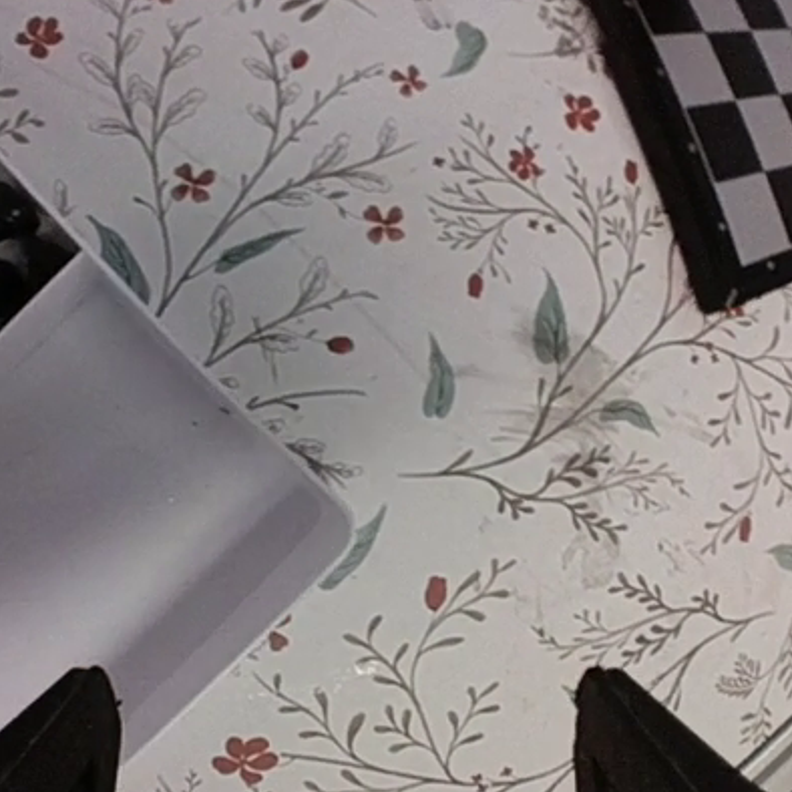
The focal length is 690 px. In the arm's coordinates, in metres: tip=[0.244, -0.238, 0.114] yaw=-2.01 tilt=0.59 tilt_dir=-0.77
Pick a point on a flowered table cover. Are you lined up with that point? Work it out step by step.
Flowered table cover: at (324, 111)
Going straight down, the gripper lands at: (274, 574)
Gap right in the picture ~ 0.016 m
Gap up in the picture ~ 0.147 m
Picture right, in the arm's axes = (cos(yaw), sin(yaw)) = (cos(-2.01), sin(-2.01)) = (-0.425, -0.905)
Picture up, in the arm's axes = (-sin(yaw), cos(yaw)) = (0.905, -0.425)
Move = gap right * picture right + gap up * picture up = 0.016 * (-0.425, -0.905) + 0.147 * (0.905, -0.425) = (0.126, -0.077) m
New position = tip + move = (0.244, -0.238) + (0.126, -0.077) = (0.370, -0.315) m
Distance to move = sqrt(0.126**2 + (-0.077)**2) = 0.148 m
Lined up (within 0.02 m)? 0.148 >= 0.02, so no
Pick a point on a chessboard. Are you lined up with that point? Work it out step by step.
Chessboard: at (772, 55)
Going straight down, the gripper lands at: (274, 574)
Gap right in the picture ~ 0.215 m
Gap up in the picture ~ 0.201 m
Picture right, in the arm's axes = (cos(yaw), sin(yaw)) = (cos(-2.01), sin(-2.01)) = (-0.425, -0.905)
Picture up, in the arm's axes = (-sin(yaw), cos(yaw)) = (0.905, -0.425)
Move = gap right * picture right + gap up * picture up = 0.215 * (-0.425, -0.905) + 0.201 * (0.905, -0.425) = (0.091, -0.280) m
New position = tip + move = (0.244, -0.238) + (0.091, -0.280) = (0.335, -0.518) m
Distance to move = sqrt(0.091**2 + (-0.280)**2) = 0.294 m
Lined up (within 0.02 m)? 0.294 >= 0.02, so no
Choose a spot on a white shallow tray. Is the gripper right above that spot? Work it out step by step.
White shallow tray: at (83, 507)
Going straight down, the gripper lands at: (274, 574)
Gap right in the picture ~ -0.057 m
Gap up in the picture ~ 0.020 m
Picture right, in the arm's axes = (cos(yaw), sin(yaw)) = (cos(-2.01), sin(-2.01)) = (-0.425, -0.905)
Picture up, in the arm's axes = (-sin(yaw), cos(yaw)) = (0.905, -0.425)
Move = gap right * picture right + gap up * picture up = -0.057 * (-0.425, -0.905) + 0.020 * (0.905, -0.425) = (0.042, 0.043) m
New position = tip + move = (0.244, -0.238) + (0.042, 0.043) = (0.286, -0.195) m
Distance to move = sqrt(0.042**2 + 0.043**2) = 0.060 m
Lined up (within 0.02 m)? 0.060 >= 0.02, so no
